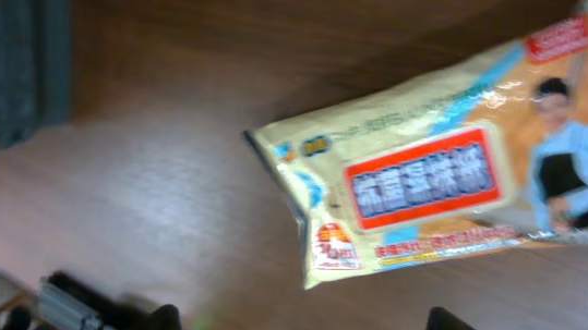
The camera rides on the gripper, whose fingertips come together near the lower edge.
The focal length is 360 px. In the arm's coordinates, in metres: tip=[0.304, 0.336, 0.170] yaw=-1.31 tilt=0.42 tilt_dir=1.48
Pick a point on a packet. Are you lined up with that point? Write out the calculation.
Packet: at (470, 163)
Going straight down, the gripper lands at: (390, 191)
Error right in the image: about 0.044 m
Error up in the image: about 0.020 m
Image right, in the arm's axes = (cos(yaw), sin(yaw)) = (cos(-1.31), sin(-1.31)) = (0.258, -0.966)
Image up, in the arm's axes = (-sin(yaw), cos(yaw)) = (0.966, 0.258)
Move = error right * image right + error up * image up = 0.044 * (0.258, -0.966) + 0.020 * (0.966, 0.258) = (0.031, -0.037) m
Goal = tip + move = (0.304, 0.336) + (0.031, -0.037) = (0.335, 0.299) m
Distance to move = sqrt(0.031^2 + (-0.037)^2) = 0.048 m
Lined up (within 0.02 m)? 0.048 >= 0.02, so no
